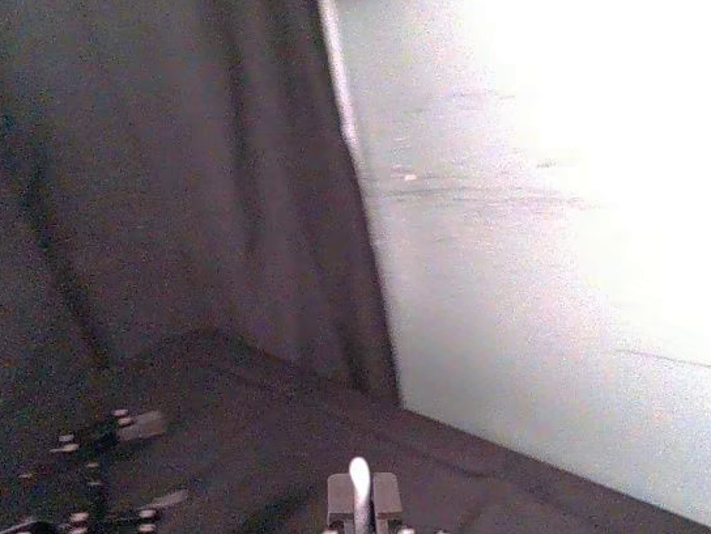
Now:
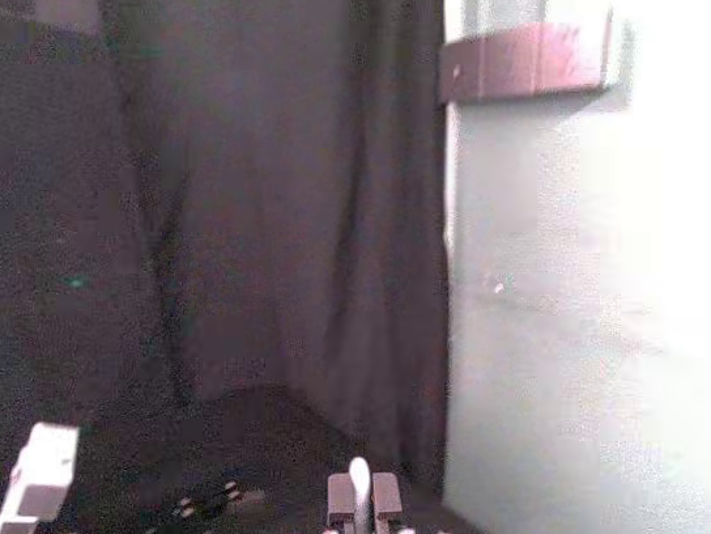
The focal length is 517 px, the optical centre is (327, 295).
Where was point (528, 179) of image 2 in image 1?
[415, 50]
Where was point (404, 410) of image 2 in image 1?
[343, 328]
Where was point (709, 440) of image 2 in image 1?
[635, 280]
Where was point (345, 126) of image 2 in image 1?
[210, 29]
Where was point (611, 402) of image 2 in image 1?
[538, 267]
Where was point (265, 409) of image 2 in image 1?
[192, 353]
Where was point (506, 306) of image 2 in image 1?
[423, 195]
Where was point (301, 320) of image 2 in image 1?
[213, 255]
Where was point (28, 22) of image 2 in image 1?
out of view
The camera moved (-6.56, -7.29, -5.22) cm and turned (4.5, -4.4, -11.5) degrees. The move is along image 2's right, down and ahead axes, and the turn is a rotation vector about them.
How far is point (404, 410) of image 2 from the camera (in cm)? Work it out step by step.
Match in image 1: (343, 328)
Lens distortion: small
Without the rotation = (343, 328) rotated by (-4.5, 4.4, 11.5) degrees = (372, 376)
Parallax in y = 376 − 410 = -34 px
Pixels from centre = 376 − 295 = 81 px
Depth = (focal length × move down − pixels from centre × move ahead) / parallax = (517 × (-7.29) − 81 × (-5.22)) / (-34) = (-3768.93 − (-422.82)) / (-34) = -3346.11 / (-34) = 98.4 cm
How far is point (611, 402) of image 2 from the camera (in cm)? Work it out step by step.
Match in image 1: (538, 267)
Lens distortion: small
Without the rotation = (538, 267) rotated by (-4.5, 4.4, 11.5) degrees = (583, 355)
Parallax in y = 355 − 402 = -47 px
Pixels from centre = 355 − 295 = 60 px
Depth = (focal length × move down − pixels from centre × move ahead) / parallax = (517 × (-7.29) − 60 × (-5.22)) / (-47) = (-3768.93 − (-313.2)) / (-47) = -3455.73 / (-47) = 73.5 cm
